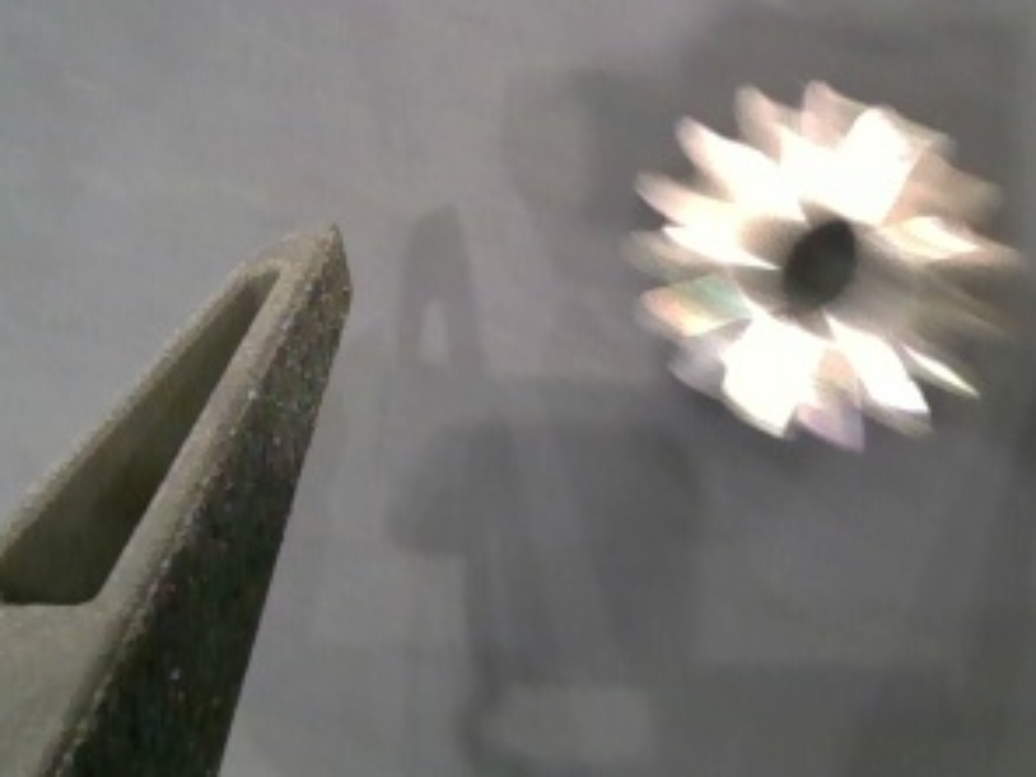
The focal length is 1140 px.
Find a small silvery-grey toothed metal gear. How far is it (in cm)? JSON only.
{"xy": [817, 323], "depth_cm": 12.1}
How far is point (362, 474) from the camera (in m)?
0.177
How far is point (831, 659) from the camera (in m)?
0.173
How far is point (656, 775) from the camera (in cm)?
18.1
